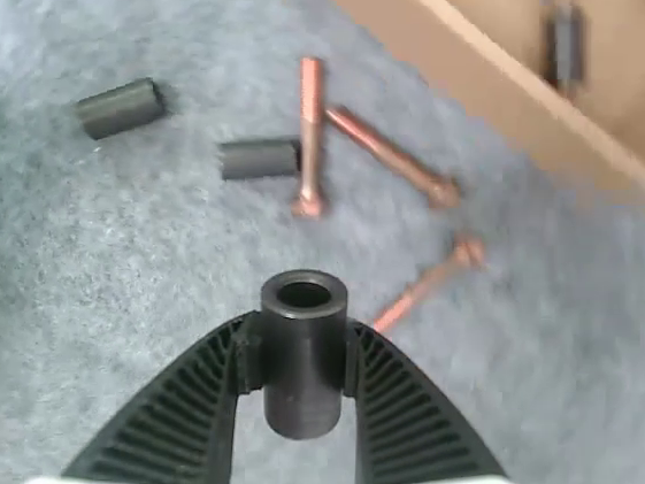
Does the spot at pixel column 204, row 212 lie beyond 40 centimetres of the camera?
no
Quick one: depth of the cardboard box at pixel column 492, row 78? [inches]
7.7 inches from the camera.
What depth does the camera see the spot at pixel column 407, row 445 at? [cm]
8.8 centimetres or so.
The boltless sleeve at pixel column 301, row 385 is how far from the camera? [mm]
About 120 millimetres.
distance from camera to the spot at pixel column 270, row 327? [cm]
I'd estimate 11.6 centimetres.
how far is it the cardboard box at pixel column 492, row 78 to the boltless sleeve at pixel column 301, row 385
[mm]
My estimate is 139 millimetres.
